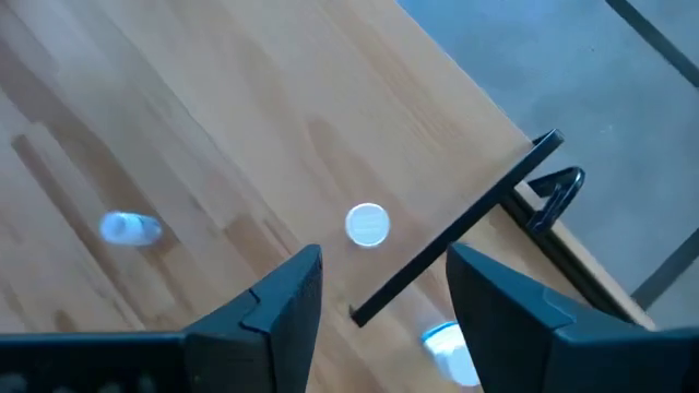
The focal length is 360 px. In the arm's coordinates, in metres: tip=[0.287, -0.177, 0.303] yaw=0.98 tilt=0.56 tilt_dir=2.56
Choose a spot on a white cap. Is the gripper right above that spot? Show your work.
White cap: pixel (367, 223)
Going straight down, the gripper lands at: (370, 263)
Error right in the image ≈ -0.004 m
Error up in the image ≈ 0.022 m
Image right, in the arm's axes = (cos(yaw), sin(yaw)) = (cos(0.98), sin(0.98)) = (0.557, 0.830)
Image up, in the arm's axes = (-sin(yaw), cos(yaw)) = (-0.830, 0.557)
Move = error right * image right + error up * image up = -0.004 * (0.557, 0.830) + 0.022 * (-0.830, 0.557) = (-0.020, 0.009) m
New position = tip + move = (0.287, -0.177) + (-0.020, 0.009) = (0.267, -0.168) m
Length of the move = sqrt((-0.020)^2 + 0.009^2) = 0.022 m
Lined up (within 0.02 m)? 0.022 >= 0.02, so no
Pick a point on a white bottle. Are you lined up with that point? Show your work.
White bottle: pixel (127, 228)
Going straight down, the gripper lands at: (370, 263)
Error right in the image ≈ -0.244 m
Error up in the image ≈ 0.033 m
Image right, in the arm's axes = (cos(yaw), sin(yaw)) = (cos(0.98), sin(0.98)) = (0.557, 0.830)
Image up, in the arm's axes = (-sin(yaw), cos(yaw)) = (-0.830, 0.557)
Move = error right * image right + error up * image up = -0.244 * (0.557, 0.830) + 0.033 * (-0.830, 0.557) = (-0.163, -0.184) m
New position = tip + move = (0.287, -0.177) + (-0.163, -0.184) = (0.124, -0.361) m
Length of the move = sqrt((-0.163)^2 + (-0.184)^2) = 0.246 m
Lined up (within 0.02 m)? 0.246 >= 0.02, so no
